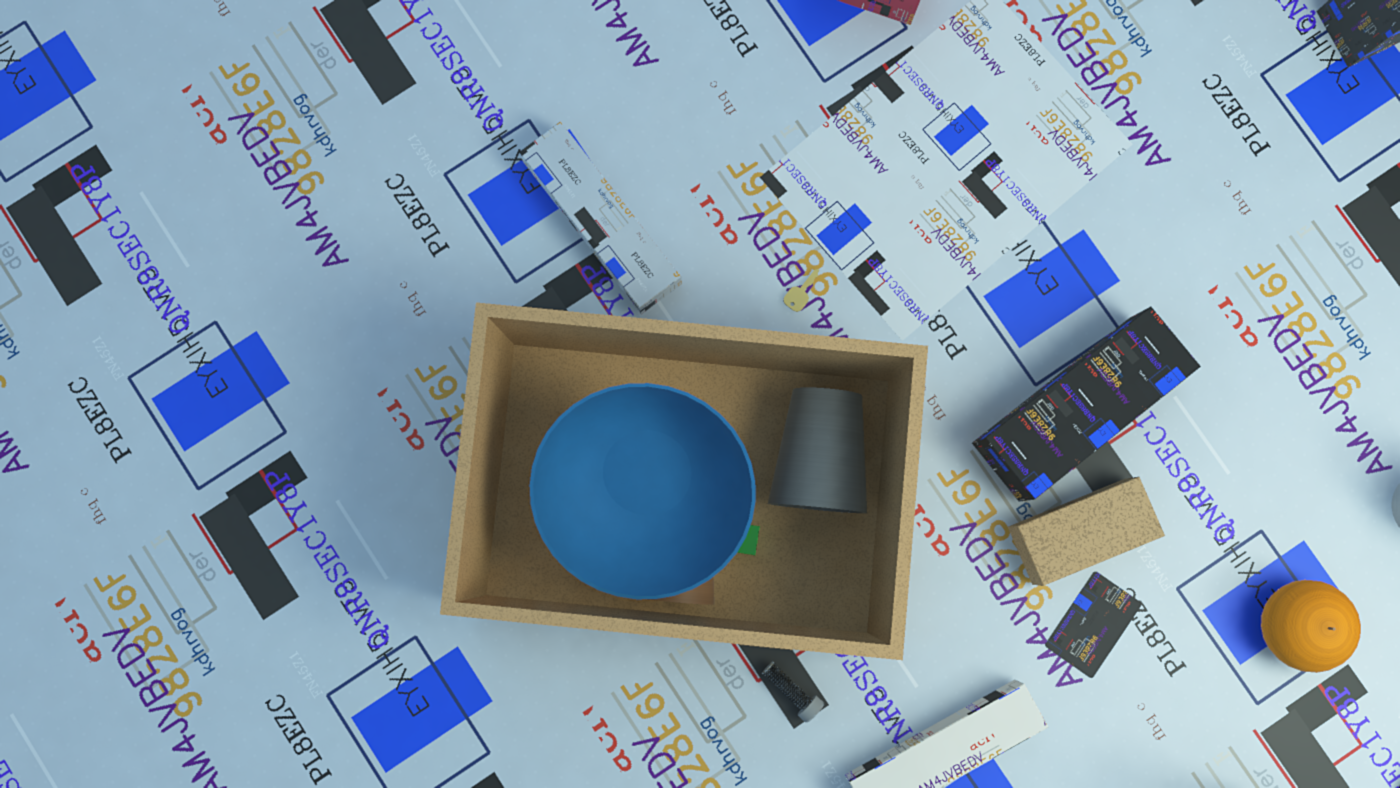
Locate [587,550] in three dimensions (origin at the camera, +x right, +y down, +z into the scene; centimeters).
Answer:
(-9.8, 13.7, 123.6)

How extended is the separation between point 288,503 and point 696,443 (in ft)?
1.320

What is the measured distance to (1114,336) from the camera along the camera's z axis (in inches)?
50.48

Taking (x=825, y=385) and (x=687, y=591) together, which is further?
(x=825, y=385)

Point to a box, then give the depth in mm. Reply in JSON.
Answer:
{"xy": [601, 217], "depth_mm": 1326}

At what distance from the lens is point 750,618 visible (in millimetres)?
1320

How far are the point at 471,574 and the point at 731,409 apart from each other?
0.292 meters

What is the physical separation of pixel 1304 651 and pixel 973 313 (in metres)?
0.422

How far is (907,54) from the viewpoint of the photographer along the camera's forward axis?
1.380 metres

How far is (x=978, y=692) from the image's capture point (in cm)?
131.5

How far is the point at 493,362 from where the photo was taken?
1235 millimetres

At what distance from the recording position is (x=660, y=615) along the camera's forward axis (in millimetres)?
1264

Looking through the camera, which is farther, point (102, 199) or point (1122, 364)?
point (102, 199)

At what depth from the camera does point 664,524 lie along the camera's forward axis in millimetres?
1258

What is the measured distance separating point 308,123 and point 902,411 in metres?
0.641

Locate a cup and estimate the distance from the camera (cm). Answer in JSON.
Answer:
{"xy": [822, 453], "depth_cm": 125.1}

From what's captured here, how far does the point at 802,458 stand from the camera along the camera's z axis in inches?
49.42

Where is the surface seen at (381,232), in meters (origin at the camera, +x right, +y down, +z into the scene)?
(-0.307, -0.156, 1.363)

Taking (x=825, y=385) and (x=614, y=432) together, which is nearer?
(x=614, y=432)
